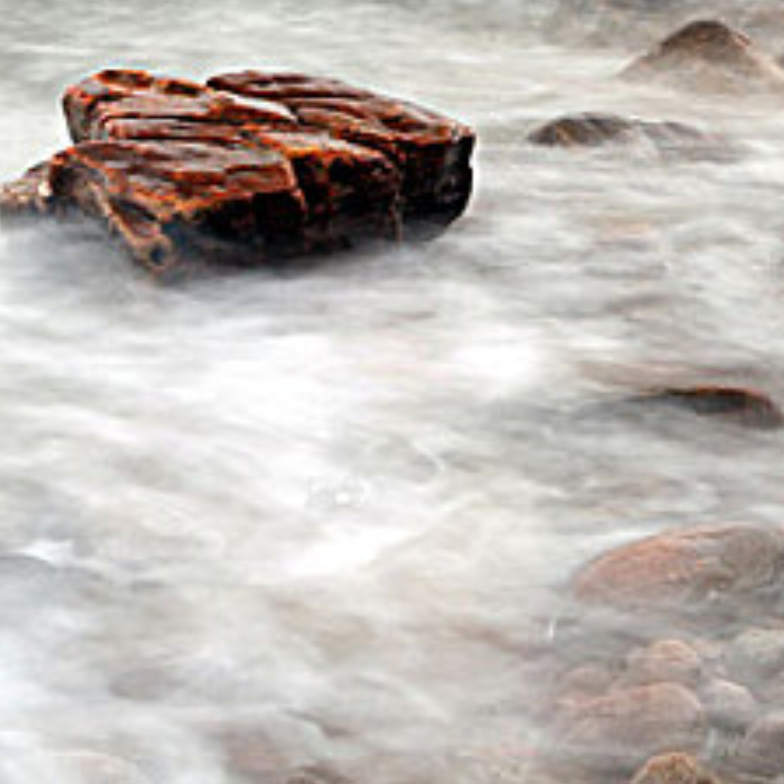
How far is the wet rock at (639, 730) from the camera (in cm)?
193.5
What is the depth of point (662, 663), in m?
2.031
